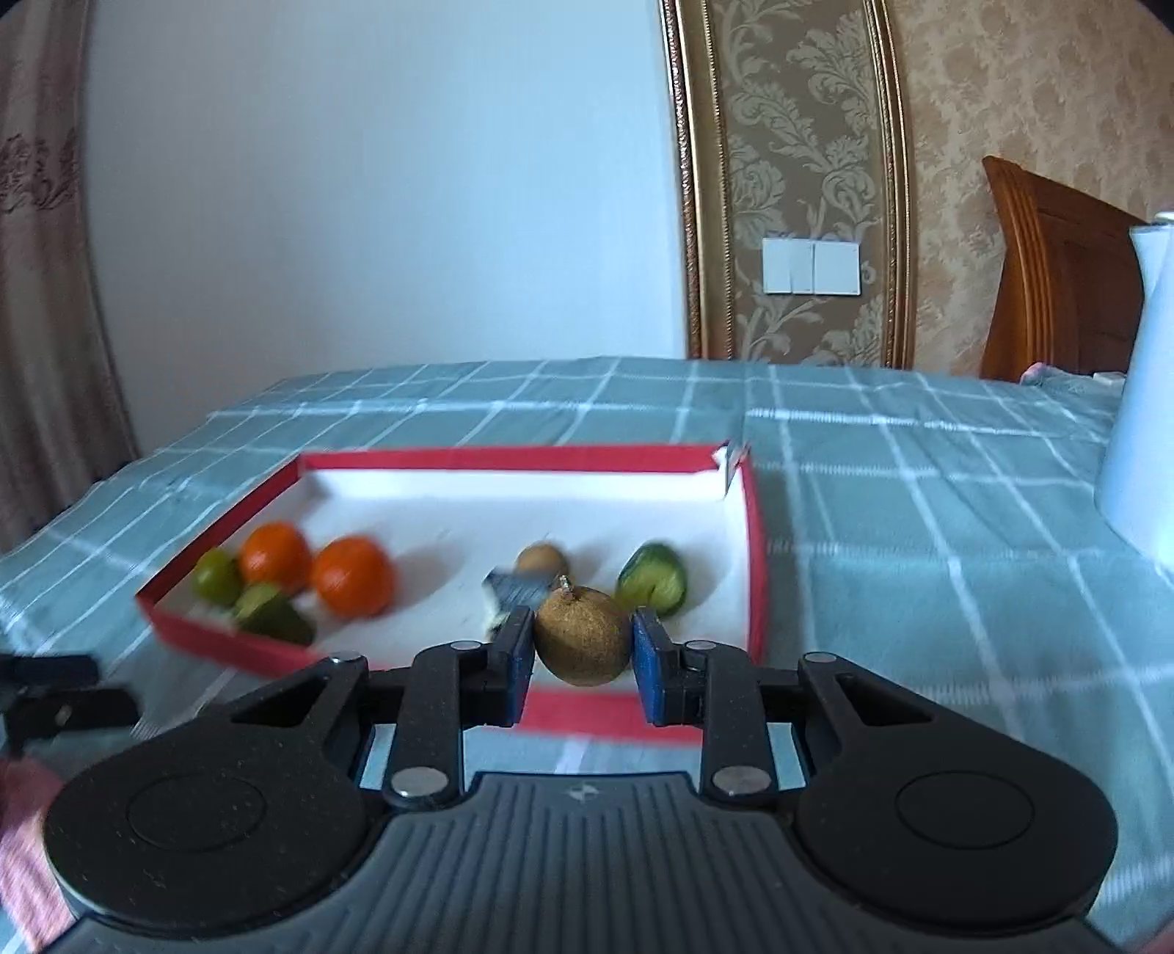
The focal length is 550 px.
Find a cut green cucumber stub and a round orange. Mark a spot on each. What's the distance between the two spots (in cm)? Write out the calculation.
Cut green cucumber stub: at (654, 577), depth ≈ 23.2 cm
Round orange: at (352, 574), depth ≈ 24.4 cm
Gap in the image plane ≈ 14.1 cm
Depth gap = 24.4 - 23.2 = 1.2 cm
Distance = √(gap in the image plane² + depth gap²) = √(14.1² + 1.2²) = 14.2 cm
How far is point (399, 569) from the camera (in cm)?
29.3
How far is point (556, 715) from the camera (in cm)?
18.0
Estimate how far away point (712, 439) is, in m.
0.421
